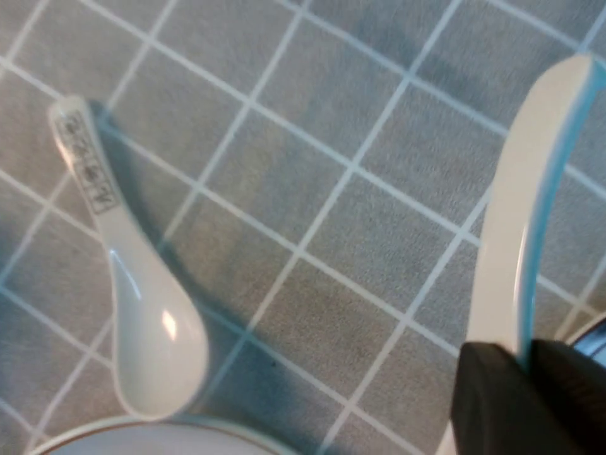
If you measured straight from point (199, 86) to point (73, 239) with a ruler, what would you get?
0.078 metres
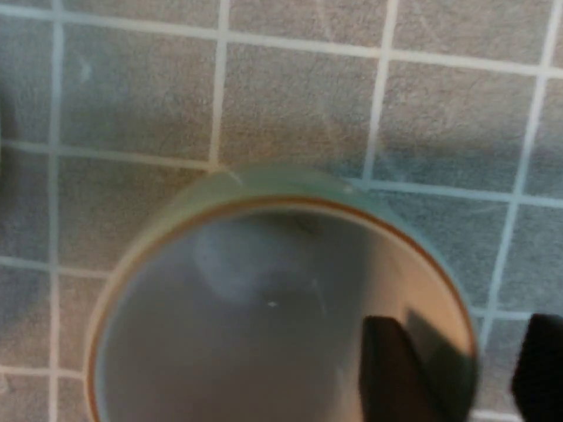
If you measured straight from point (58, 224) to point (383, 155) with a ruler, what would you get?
0.104 metres
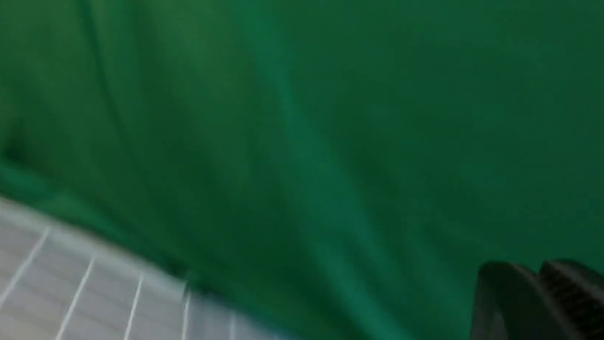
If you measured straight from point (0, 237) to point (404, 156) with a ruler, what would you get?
0.380 metres
